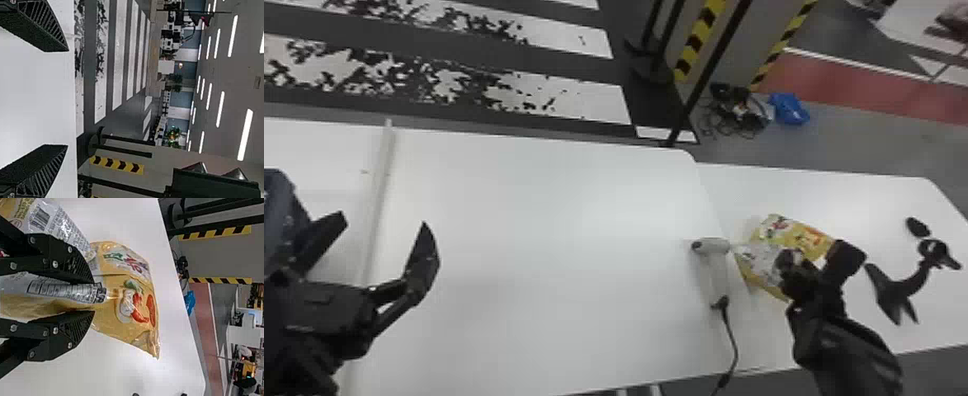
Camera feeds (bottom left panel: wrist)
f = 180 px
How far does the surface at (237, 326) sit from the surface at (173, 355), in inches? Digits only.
247.4

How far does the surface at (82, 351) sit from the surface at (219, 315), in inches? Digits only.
184.5

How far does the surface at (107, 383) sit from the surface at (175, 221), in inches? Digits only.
79.9

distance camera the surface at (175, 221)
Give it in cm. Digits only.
201.9

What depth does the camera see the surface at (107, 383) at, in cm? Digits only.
36.8

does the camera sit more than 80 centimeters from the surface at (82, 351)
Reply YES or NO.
NO.

